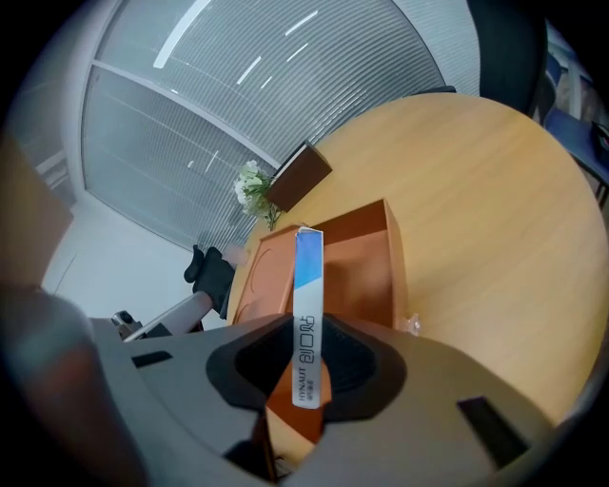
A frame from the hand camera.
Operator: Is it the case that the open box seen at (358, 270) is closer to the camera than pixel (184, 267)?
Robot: yes
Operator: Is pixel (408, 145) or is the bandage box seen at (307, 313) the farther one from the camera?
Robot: I'd go with pixel (408, 145).
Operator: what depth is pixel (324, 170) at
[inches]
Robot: About 14.5 inches from the camera.
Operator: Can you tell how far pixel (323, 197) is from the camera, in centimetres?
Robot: Close to 34.2 centimetres.
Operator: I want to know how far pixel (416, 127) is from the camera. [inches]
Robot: I'd estimate 8.0 inches.
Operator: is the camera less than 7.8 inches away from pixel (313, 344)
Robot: yes
